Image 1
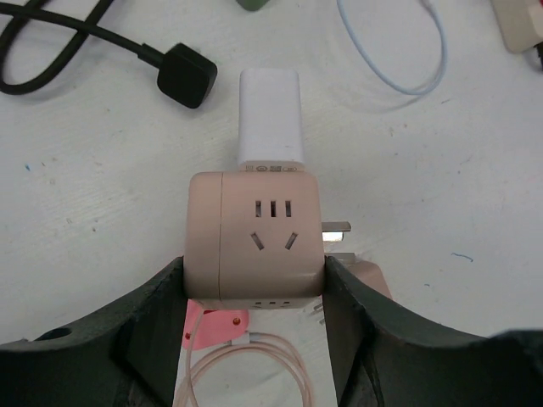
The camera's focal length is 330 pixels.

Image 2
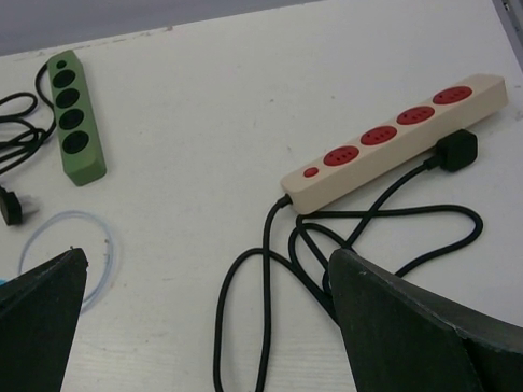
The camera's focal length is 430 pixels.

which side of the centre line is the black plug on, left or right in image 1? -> left
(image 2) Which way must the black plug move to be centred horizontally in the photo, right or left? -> left
